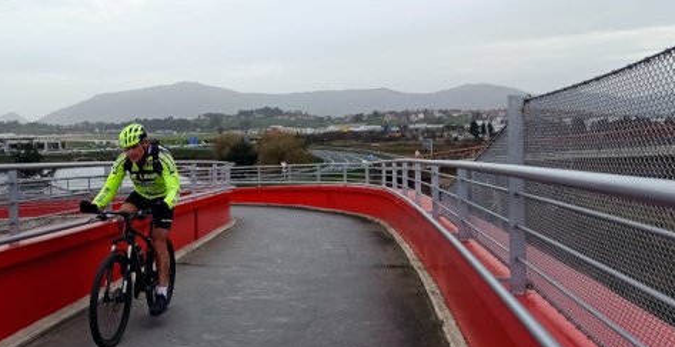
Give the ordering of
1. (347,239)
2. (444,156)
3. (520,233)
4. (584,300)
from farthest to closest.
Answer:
(444,156)
(347,239)
(520,233)
(584,300)

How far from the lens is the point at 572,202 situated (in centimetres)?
420

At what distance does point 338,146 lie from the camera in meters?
73.9

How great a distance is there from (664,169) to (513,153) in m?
2.42

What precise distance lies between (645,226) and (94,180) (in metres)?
7.34

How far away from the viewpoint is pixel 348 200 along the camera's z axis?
878 inches

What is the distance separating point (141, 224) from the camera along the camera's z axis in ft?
29.2

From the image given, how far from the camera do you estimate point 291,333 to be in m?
6.42

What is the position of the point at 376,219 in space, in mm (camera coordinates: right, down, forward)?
(984, 1175, 19079)

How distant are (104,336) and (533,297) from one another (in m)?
3.30

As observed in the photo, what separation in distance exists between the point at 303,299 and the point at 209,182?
28.5 ft

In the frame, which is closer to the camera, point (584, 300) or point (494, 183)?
point (584, 300)

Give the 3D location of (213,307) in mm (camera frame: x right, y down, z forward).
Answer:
(-1250, 1350, 7391)

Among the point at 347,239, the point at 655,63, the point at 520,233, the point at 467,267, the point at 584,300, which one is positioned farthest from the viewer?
the point at 347,239

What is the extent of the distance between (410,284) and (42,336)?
426cm

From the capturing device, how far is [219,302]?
7.68 metres

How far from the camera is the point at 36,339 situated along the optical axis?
6.05 m

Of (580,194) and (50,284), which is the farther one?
(50,284)

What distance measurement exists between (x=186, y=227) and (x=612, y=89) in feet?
31.4

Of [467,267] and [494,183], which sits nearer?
[467,267]

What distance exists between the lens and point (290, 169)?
28.8m

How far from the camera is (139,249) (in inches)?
257

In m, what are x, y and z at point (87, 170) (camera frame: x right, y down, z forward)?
(-2.92, -0.03, 8.54)
